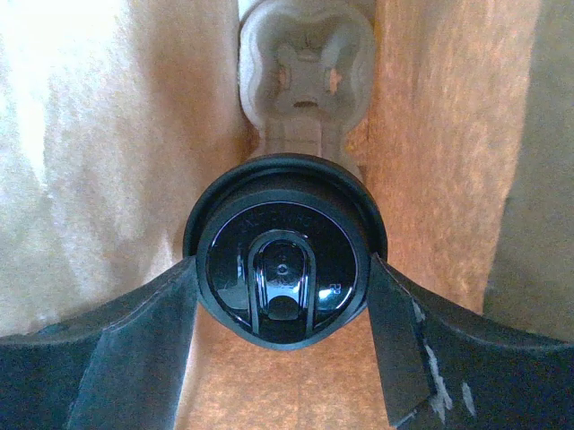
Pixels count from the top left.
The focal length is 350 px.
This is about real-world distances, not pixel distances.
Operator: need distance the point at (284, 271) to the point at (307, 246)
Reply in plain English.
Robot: Close to 1.3 cm.
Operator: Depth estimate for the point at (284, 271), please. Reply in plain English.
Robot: I'd estimate 12.9 cm.
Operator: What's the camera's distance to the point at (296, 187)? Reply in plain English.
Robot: Its depth is about 13.5 cm.
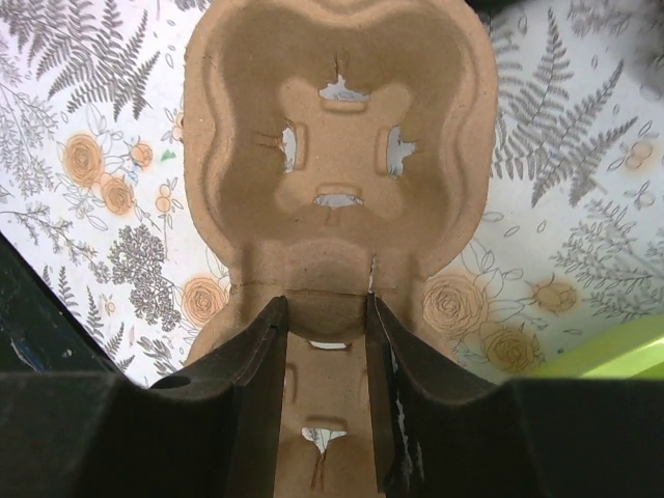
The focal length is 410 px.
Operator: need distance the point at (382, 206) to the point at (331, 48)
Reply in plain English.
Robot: Close to 6.2 cm.
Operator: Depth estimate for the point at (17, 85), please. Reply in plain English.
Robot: I'd estimate 32.0 cm.
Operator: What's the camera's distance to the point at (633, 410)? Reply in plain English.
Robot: Its depth is about 3.2 cm.
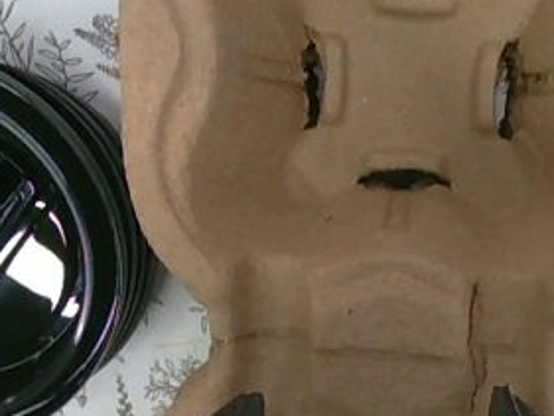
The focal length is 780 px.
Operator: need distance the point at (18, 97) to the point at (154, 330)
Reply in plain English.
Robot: Close to 8.6 cm.
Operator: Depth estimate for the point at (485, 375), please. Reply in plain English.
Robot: I'd estimate 14.6 cm.
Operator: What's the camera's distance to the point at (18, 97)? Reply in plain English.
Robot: Its depth is about 16.8 cm.
